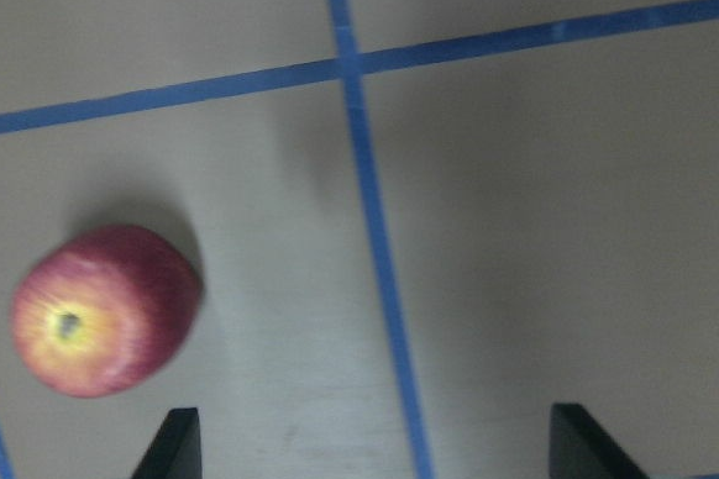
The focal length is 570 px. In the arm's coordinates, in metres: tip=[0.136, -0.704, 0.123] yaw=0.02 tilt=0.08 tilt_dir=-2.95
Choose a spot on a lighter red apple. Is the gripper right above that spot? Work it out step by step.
Lighter red apple: pixel (105, 309)
Spot straight below the gripper: (374, 289)
Error right in the image ≈ -0.115 m
Error up in the image ≈ 0.007 m (measured in the arm's xy plane; from this camera angle, the point appears below the landing spot)
Image right, in the arm's axes = (cos(yaw), sin(yaw)) = (cos(0.02), sin(0.02)) = (1.000, 0.020)
Image up, in the arm's axes = (-sin(yaw), cos(yaw)) = (-0.020, 1.000)
Move = error right × image right + error up × image up = -0.115 × (1.000, 0.020) + 0.007 × (-0.020, 1.000) = (-0.115, 0.005) m
Goal = tip + move = (0.136, -0.704) + (-0.115, 0.005) = (0.021, -0.699) m
Distance to move = √((-0.115)² + 0.005²) = 0.115 m
Lined up (within 0.02 m)? 0.115 ≥ 0.02, so no
